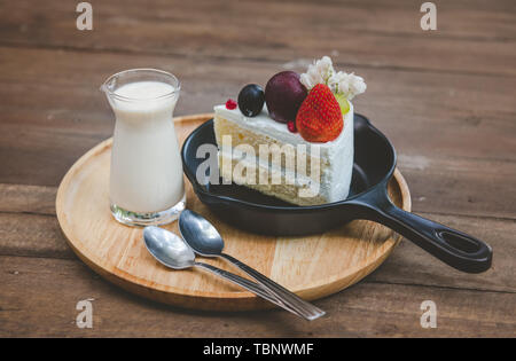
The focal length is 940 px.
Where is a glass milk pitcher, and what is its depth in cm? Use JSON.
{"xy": [145, 148], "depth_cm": 66.7}
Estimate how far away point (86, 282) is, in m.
0.637
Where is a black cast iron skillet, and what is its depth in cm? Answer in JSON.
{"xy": [335, 213], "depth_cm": 64.6}
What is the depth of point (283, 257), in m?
0.647
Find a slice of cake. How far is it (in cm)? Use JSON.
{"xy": [291, 135], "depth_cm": 67.6}
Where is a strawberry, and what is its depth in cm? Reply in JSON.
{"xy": [319, 116], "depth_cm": 65.6}
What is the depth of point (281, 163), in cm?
69.7
